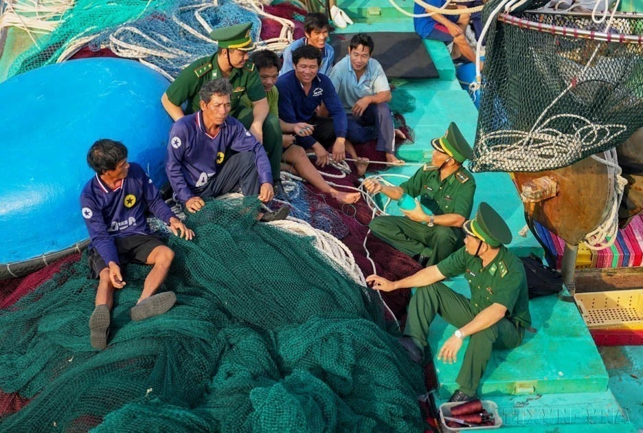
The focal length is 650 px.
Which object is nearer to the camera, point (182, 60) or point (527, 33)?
point (527, 33)

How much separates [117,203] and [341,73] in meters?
3.17

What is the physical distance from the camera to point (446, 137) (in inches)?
193

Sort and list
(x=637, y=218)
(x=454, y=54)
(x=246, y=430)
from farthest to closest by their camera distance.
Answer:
(x=454, y=54) > (x=637, y=218) > (x=246, y=430)

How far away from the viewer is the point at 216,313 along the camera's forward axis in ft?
13.2

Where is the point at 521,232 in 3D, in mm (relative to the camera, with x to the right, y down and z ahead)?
(1696, 137, 5562)

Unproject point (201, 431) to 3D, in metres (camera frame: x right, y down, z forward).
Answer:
(-0.59, 1.06, 3.24)

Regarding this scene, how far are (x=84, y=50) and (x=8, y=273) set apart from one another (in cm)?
295

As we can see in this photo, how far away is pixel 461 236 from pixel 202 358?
241 cm

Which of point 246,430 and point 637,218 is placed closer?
point 246,430

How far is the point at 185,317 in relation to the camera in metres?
3.91

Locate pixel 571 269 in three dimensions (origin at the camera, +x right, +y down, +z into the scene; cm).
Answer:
(193, 41, 505)

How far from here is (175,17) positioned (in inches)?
282

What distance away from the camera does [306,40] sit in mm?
6574

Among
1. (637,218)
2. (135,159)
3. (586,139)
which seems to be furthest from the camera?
(637,218)

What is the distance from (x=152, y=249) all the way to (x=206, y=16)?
4.05m

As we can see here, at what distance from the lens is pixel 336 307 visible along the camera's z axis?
412 cm

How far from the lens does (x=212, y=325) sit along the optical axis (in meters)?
3.93

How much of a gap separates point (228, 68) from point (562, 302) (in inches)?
122

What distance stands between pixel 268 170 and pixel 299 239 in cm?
65

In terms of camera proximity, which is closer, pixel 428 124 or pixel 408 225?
pixel 408 225

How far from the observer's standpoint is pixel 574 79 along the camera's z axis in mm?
3785

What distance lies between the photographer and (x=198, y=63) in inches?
200
